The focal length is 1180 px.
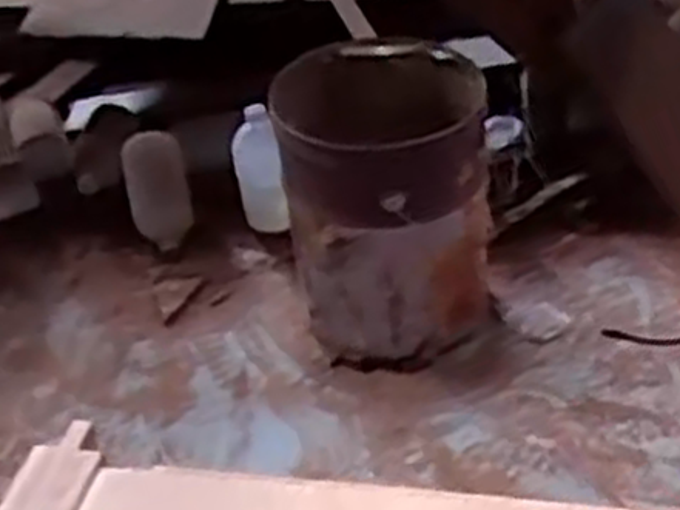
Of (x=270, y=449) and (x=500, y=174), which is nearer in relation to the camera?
(x=270, y=449)

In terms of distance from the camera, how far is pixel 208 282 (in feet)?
5.808

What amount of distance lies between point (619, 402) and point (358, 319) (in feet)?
1.226

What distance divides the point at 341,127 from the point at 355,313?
26.2 cm

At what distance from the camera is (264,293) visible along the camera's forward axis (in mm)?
1744

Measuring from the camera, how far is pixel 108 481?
1.783ft

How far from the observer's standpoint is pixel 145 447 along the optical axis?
5.025 ft

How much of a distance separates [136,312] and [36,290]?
139 mm

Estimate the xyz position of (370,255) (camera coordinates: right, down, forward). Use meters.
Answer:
(0.040, 0.000, 1.539)

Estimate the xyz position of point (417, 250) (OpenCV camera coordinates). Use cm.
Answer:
(10.1, -0.6, 153.9)

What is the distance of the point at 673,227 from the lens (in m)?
1.819

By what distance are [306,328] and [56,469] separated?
114.7 centimetres

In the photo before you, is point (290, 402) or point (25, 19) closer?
point (290, 402)

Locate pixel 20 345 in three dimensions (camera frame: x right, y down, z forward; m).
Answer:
(-0.419, 0.122, 1.596)

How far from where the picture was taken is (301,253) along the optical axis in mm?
1563

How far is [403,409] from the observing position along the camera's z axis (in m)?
1.568

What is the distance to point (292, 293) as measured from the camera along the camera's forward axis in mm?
1742

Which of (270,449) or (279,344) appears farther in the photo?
(279,344)

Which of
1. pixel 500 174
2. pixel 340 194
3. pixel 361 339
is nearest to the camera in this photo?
pixel 340 194

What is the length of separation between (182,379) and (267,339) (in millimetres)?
131

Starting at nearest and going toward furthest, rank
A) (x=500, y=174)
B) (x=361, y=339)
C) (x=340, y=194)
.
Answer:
(x=340, y=194), (x=361, y=339), (x=500, y=174)

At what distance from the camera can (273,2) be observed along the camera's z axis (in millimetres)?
2016

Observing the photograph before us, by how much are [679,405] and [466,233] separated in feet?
1.212
